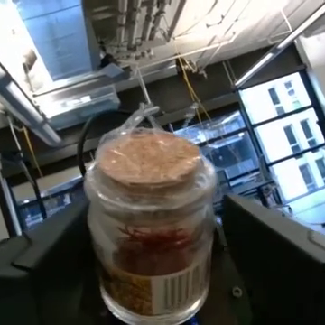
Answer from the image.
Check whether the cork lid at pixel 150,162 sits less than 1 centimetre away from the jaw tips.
no
